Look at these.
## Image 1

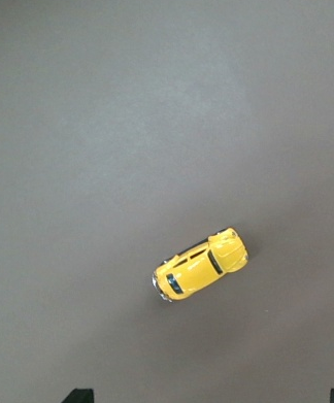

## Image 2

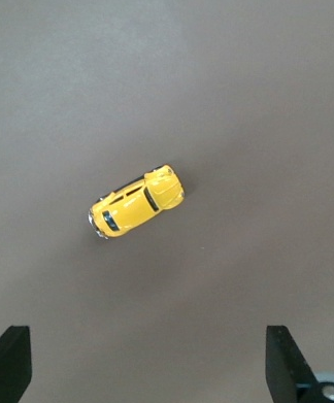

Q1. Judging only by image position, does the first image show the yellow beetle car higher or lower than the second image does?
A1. lower

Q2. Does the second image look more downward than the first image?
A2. yes

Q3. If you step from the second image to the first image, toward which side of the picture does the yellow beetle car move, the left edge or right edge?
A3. right edge

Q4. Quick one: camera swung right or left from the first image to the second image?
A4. right

